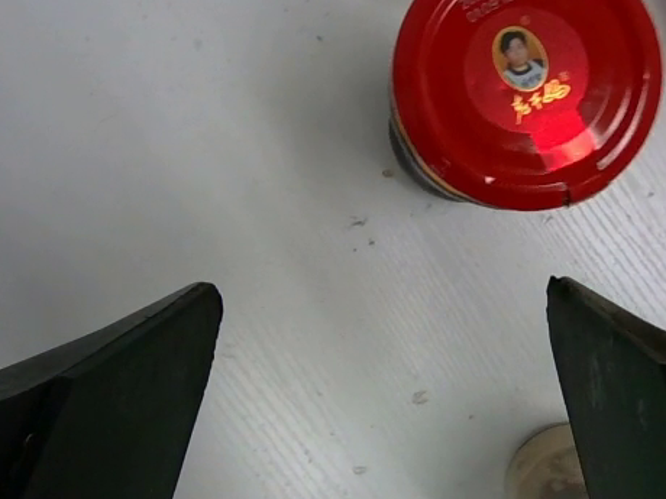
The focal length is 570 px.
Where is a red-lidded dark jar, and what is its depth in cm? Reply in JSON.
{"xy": [526, 58], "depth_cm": 13.4}
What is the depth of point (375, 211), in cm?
26.7
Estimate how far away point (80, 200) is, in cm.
26.3
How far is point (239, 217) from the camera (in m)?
0.27
